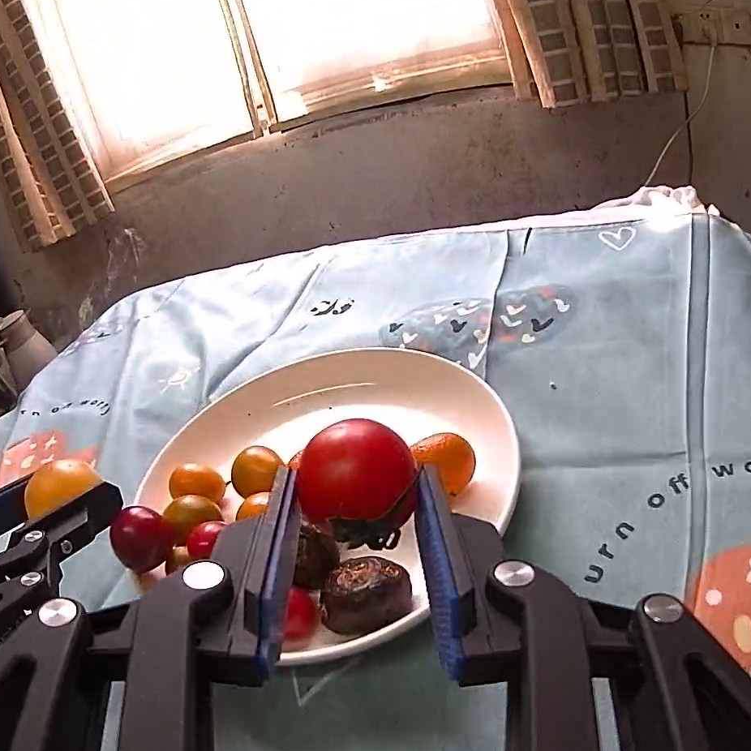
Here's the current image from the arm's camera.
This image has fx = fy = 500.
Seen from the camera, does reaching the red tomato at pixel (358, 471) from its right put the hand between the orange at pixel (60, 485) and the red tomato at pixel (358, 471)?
no
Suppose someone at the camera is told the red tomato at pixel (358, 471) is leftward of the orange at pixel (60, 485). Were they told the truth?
no
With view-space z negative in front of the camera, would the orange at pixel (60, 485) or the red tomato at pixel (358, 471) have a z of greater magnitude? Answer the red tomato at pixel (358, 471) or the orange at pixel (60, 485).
the orange
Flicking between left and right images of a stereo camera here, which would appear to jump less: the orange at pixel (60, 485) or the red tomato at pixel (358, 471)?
the orange
